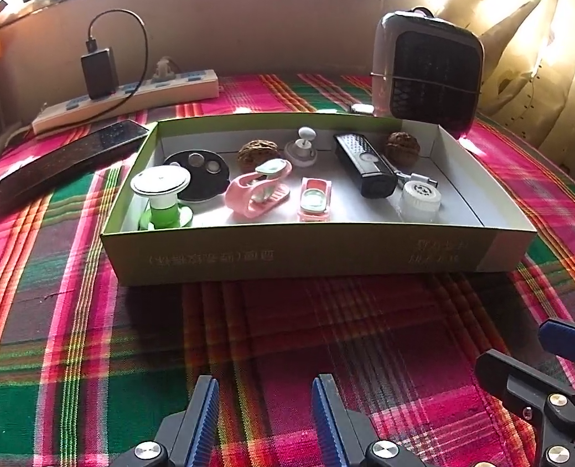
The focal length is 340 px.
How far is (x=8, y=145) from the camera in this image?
1.191 feet

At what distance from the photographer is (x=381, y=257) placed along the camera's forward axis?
0.548ft

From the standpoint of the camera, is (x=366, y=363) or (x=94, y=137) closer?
(x=366, y=363)

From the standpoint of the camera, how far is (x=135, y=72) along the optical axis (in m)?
0.496

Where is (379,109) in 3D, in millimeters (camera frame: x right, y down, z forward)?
(95, -131, 330)

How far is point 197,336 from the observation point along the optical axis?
0.475 ft

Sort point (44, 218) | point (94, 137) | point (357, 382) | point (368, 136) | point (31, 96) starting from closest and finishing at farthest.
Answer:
point (357, 382) < point (44, 218) < point (368, 136) < point (94, 137) < point (31, 96)

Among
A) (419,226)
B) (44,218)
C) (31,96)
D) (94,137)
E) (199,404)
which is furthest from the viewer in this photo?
(31,96)

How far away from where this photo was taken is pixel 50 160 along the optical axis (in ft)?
0.890

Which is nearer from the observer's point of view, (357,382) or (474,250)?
(357,382)

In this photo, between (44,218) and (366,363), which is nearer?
(366,363)

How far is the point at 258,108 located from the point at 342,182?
181 millimetres

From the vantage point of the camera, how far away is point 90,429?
0.106m

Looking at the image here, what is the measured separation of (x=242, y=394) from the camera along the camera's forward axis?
4.93 inches

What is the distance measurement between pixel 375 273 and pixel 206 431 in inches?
4.75

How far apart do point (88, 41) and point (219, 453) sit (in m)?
0.481

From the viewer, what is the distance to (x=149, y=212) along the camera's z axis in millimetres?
195

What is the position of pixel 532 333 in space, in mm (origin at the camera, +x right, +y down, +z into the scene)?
(143, 49, 154)

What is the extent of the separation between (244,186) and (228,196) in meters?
0.012

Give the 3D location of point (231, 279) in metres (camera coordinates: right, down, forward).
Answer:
(-0.028, 0.023, 0.167)

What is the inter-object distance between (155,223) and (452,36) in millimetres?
319

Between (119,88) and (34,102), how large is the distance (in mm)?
226

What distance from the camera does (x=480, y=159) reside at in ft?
1.060
